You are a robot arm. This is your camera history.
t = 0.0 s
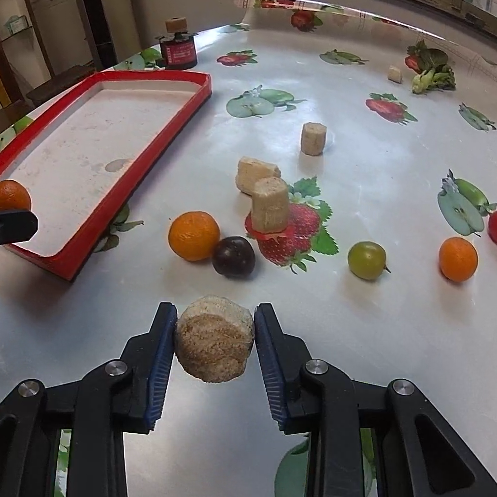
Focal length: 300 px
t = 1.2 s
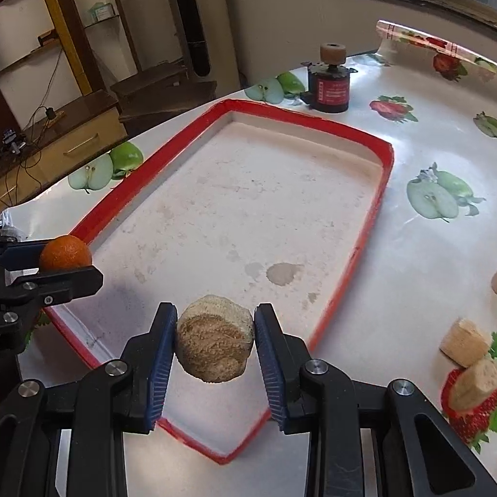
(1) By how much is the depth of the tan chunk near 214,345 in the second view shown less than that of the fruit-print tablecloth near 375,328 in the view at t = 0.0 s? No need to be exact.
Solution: 7 centimeters
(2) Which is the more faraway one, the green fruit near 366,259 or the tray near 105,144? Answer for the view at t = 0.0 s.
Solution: the tray
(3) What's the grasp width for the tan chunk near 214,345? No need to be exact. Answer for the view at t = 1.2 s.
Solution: about 3 centimeters
